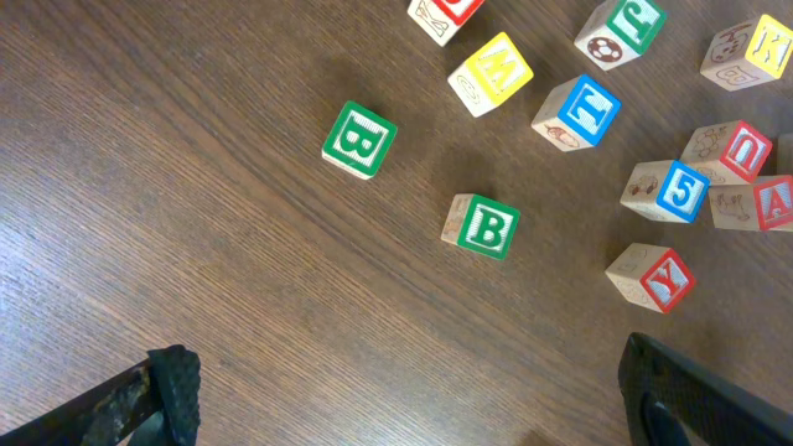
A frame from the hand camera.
Prompt: For a 60 mm opening, is the blue-lettered cube at (579, 110) narrow enough? (yes/no)
Response: Yes.

Prompt: Is the breadth of the block at (493, 73) smaller than 64 mm? (yes/no)
Response: Yes.

Prompt: So how far away from us is the blue-lettered cube at (579, 110) in this picture?
Response: The depth is 225 mm.

Prompt: how far away is the block at (493, 73) from the camera in this shot
Response: 216 mm or so.

Prompt: What depth does the camera see the red-faced cube at (648, 273) at?
Response: Its depth is about 241 mm.

